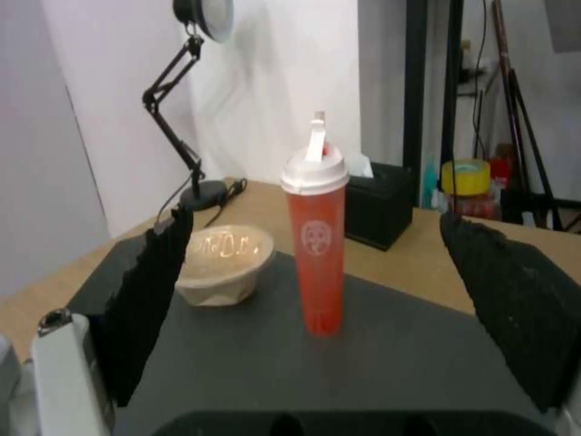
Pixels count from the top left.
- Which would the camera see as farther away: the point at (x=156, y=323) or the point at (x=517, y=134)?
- I'd go with the point at (x=517, y=134).
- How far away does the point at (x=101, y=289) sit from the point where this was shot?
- The camera is 7.7 centimetres from the point at (x=101, y=289).
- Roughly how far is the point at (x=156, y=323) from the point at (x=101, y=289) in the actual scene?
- About 2.0 centimetres apart.
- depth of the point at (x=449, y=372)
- 35.3 centimetres, roughly.
